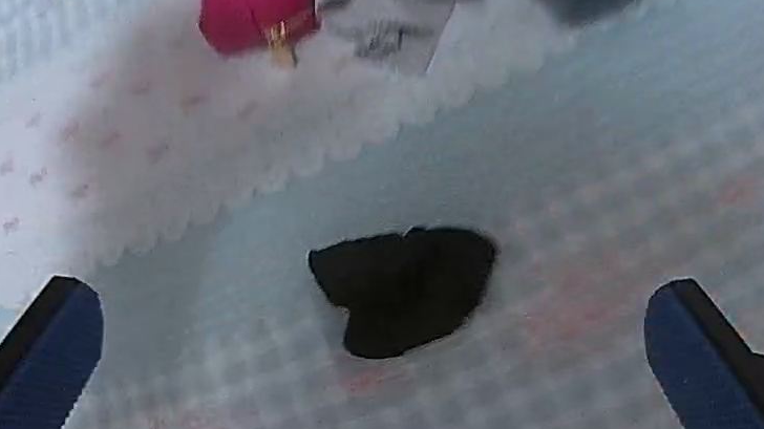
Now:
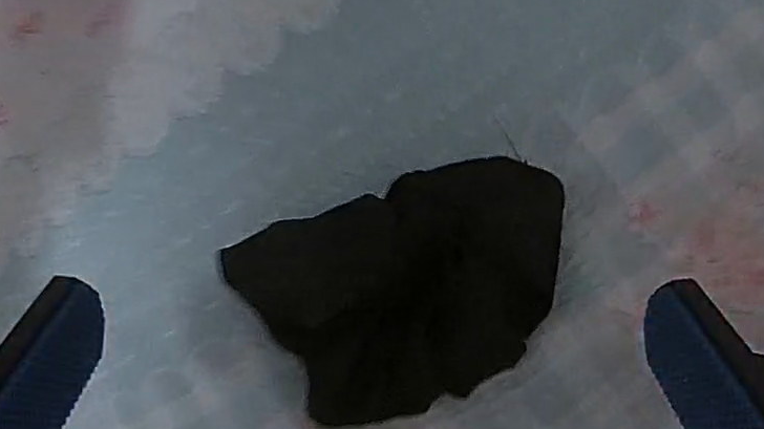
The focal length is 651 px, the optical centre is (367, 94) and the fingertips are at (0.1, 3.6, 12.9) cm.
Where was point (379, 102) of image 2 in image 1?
[409, 187]
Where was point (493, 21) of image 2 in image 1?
[480, 155]
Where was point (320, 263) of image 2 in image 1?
[365, 264]
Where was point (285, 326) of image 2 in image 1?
[339, 296]
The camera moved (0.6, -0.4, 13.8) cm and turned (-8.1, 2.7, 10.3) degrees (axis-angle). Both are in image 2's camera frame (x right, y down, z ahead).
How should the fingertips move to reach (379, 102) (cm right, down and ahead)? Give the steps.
Same point in image 1: (409, 187)
Lens distortion: too large to triangulate
Estimated depth ≈ 16.6 cm
Right of the camera = (x - centre x) × depth / focal length = (379 - 367) × 16.6 / 651 = 0.3 cm
Down from the camera = (y - centre y) × depth / focal length = (102 - 94) × 16.6 / 651 = 0.2 cm
Offset = (right, down, depth) - fingertips = (0.3, 0.2, 16.6) - (0.1, 3.6, 12.9) = (0.2, -3.4, 3.7) cm
Would closing now pinch that exact spot? no
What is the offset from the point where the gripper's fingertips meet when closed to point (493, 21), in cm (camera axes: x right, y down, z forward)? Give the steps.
Same point in image 1: (480, 155)
Lens distortion: small
With the camera's turn undone = (480, 155) rotated by (8.1, -2.7, -10.3) degrees = (449, 45)
Disparity in x = 449 - 493 = -44 px
Pixels from centre = 449 - 367 = 82 px
Depth = (focal length × move right - pixels from centre × move ahead) / disparity = (651 × 0.6 - 82 × 13.8) / (-44) = (390.6 - 1131.6) / (-44) = -741 / (-44) = 16.8 cm
Right of the camera = (x - centre x) × depth / focal length = (493 - 367) × 16.8 / 651 = 3.3 cm
Down from the camera = (y - centre y) × depth / focal length = (21 - 94) × 16.8 / 651 = -1.9 cm
Offset = (right, down, depth) - fingertips = (3.3, -1.9, 16.8) - (0.1, 3.6, 12.9) = (3.2, -5.5, 3.9) cm
Would closing now pinch that exact spot? no
